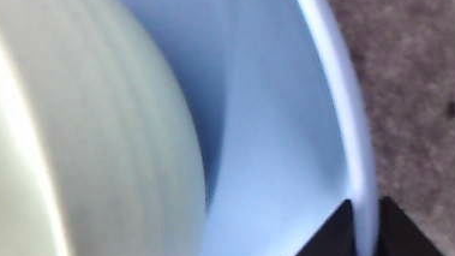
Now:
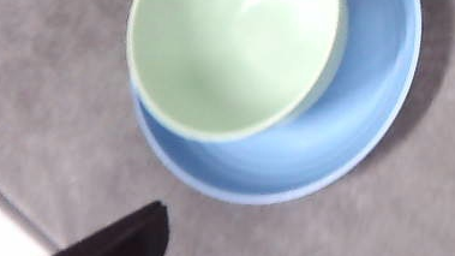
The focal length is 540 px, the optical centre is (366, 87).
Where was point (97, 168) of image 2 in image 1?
out of view
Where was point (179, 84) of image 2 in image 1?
out of view
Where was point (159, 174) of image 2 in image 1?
out of view
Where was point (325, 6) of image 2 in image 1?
out of view
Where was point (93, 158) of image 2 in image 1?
out of view
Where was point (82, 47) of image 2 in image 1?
out of view
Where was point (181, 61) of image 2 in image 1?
out of view
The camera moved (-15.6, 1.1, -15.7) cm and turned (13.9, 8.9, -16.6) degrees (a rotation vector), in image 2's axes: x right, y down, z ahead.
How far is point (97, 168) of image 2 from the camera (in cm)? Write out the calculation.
Match in image 1: out of view, so can't triangulate
Depth ≈ 38.7 cm
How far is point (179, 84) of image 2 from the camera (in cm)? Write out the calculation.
Match in image 1: out of view, so can't triangulate
Depth ≈ 33.0 cm
